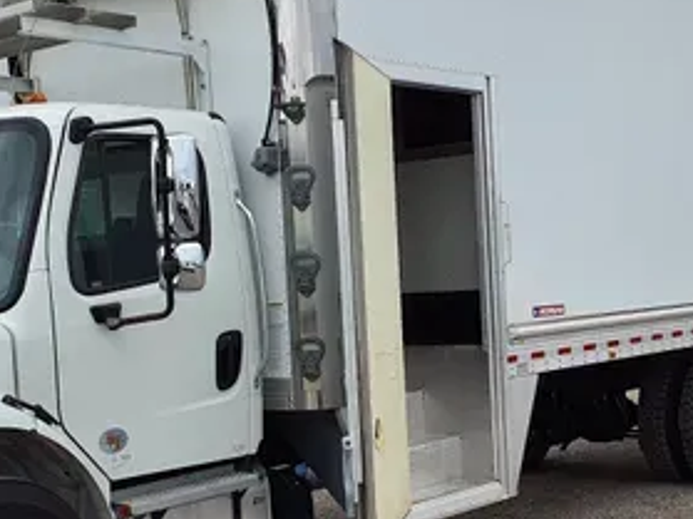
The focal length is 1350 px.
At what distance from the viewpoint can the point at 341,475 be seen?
6.33m

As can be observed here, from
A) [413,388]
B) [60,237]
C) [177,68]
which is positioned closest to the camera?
[60,237]

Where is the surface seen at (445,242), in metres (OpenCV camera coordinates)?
(0.61, -0.11, 8.32)

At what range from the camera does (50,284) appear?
538cm

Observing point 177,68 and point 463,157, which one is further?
point 463,157

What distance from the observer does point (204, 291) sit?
5961 millimetres

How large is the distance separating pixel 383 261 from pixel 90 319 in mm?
1533

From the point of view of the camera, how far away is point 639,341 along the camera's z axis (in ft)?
28.4

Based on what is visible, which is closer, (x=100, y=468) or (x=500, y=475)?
(x=100, y=468)

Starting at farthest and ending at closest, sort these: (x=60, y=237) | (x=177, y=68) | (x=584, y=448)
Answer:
(x=584, y=448) > (x=177, y=68) > (x=60, y=237)

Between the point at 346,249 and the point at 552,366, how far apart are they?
6.69 feet

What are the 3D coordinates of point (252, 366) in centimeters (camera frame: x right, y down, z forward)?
(-44, 49, 622)

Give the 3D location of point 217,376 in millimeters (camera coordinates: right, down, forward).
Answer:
(-578, 523, 6028)

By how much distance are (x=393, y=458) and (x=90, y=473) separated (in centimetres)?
161

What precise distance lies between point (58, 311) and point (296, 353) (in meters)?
1.27

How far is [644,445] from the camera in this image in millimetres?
9856

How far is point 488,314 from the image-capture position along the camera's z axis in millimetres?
7332

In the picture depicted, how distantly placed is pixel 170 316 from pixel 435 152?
2944mm

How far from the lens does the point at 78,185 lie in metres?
5.53

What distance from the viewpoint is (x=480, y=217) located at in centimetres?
734

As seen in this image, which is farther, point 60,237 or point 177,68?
point 177,68

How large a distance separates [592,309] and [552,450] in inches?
183

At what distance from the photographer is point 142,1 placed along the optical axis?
6671 millimetres
